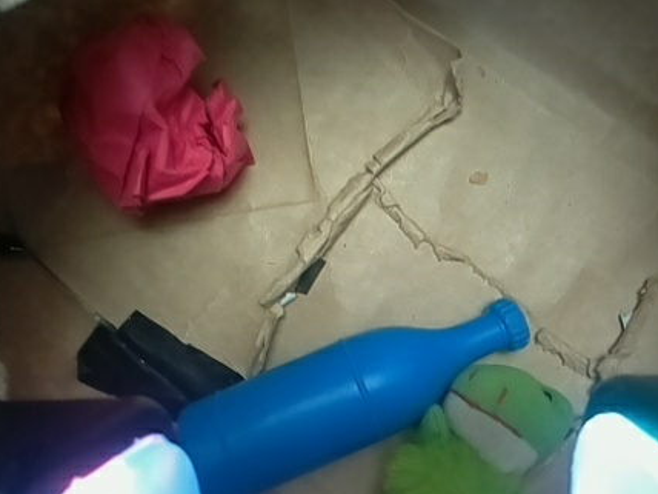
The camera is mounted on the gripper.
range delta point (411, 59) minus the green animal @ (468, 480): 3.9 cm.
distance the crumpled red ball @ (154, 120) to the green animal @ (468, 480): 13.4 cm.
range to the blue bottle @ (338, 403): 14.9 cm.
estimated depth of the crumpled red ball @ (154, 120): 14.3 cm.
